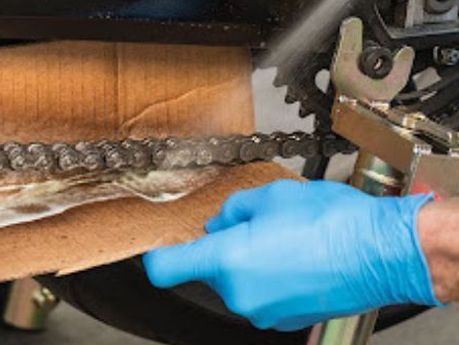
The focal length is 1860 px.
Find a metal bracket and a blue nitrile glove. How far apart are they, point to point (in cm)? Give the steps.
Metal bracket: pixel (357, 76), depth ≈ 121.0 cm
Blue nitrile glove: pixel (304, 254), depth ≈ 105.5 cm
Gap in the image plane ≈ 11.4 cm
Depth gap = 121.0 - 105.5 = 15.5 cm
Total distance = √(gap in the image plane² + depth gap²) = √(11.4² + 15.5²) = 19.2 cm
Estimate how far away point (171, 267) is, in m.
1.09
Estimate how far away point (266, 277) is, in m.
1.06
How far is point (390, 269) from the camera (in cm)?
104.6
